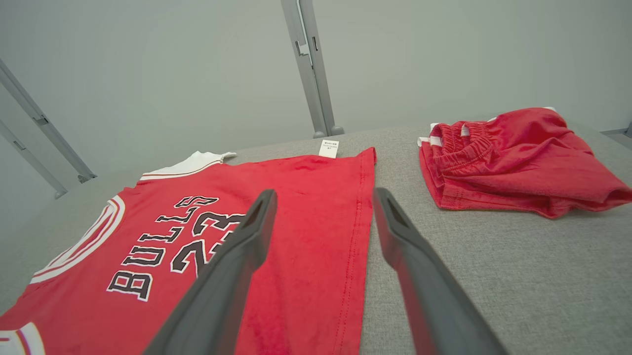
If you measured straight from the surface at x=268, y=24 to the jersey at pixel x=306, y=236 with a ruler, what would you get in cm?
Answer:
58.5
If you measured straight from the surface at x=455, y=105 to the surface at x=135, y=268 with a ruler, what would you get in cm?
Answer:
79.6
If you measured straight from the surface at x=210, y=59 to the surface at x=292, y=172 with a ruler, what would you get in cm?
Answer:
51.9
If you measured straight from the surface at x=103, y=252 to the surface at x=167, y=172 with a ruler, what would you get in cm?
Answer:
17.3
i need the depth for the jersey at pixel x=306, y=236
(Unit: cm)
Answer:
24.4
Tell me how far into the scene the surface at x=103, y=252 sits, measured from the camera. (Unit: cm)
Answer:
29.5
What distance is the surface at x=167, y=172 from the camera at in cm?
Answer:
43.4
Distance from camera: which is greater, the surface at x=210, y=59 or the surface at x=292, y=172?
Answer:
surface at x=210, y=59
